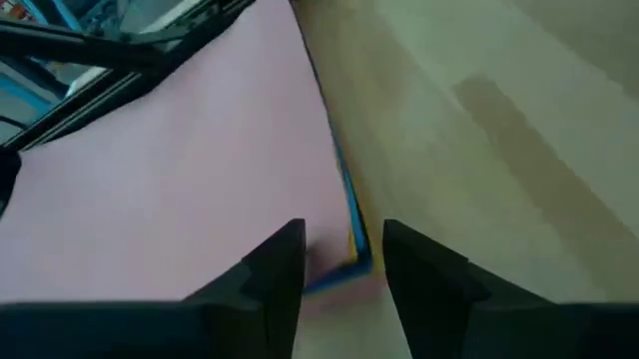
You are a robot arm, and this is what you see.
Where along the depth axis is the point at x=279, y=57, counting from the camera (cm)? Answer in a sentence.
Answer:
Its depth is about 19.2 centimeters.
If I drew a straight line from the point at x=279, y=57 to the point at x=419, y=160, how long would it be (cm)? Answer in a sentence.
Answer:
It's about 11.6 centimeters.
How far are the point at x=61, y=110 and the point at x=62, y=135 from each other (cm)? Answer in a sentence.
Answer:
My estimate is 2.3 centimeters.
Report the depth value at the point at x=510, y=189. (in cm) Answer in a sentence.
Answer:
Its depth is about 9.7 centimeters.
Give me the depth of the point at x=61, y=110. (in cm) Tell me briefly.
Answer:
Maybe 29.3 centimeters.
